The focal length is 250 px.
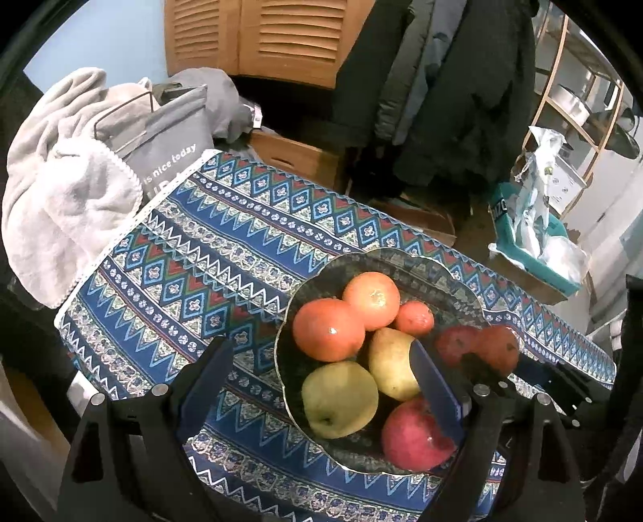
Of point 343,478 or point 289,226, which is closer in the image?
point 343,478

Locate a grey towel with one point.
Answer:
(60, 188)

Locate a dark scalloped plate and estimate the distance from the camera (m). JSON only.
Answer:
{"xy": [442, 273], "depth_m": 0.275}

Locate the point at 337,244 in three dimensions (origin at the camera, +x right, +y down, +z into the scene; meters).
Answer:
(0.024, -0.035, 0.329)

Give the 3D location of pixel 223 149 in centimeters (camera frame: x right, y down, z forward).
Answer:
(-28.8, -36.3, 63.8)

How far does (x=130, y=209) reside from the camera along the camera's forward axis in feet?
0.896

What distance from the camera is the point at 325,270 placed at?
0.257 meters

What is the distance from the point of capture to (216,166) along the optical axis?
14.28 inches

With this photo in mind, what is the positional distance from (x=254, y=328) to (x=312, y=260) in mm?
113

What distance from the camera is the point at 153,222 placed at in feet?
0.944

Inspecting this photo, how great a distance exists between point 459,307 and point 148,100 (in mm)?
510

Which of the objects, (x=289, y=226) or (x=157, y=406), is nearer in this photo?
(x=157, y=406)

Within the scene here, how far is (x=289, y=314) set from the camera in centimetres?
22.7

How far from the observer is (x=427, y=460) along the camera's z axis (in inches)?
5.44

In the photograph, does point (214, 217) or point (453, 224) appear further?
point (453, 224)

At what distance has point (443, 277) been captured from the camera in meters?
0.276

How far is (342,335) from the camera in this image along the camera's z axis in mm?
202

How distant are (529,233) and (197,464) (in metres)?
0.756

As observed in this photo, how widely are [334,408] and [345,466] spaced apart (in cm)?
5.6

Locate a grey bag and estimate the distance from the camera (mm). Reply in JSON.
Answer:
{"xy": [168, 136], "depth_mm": 303}
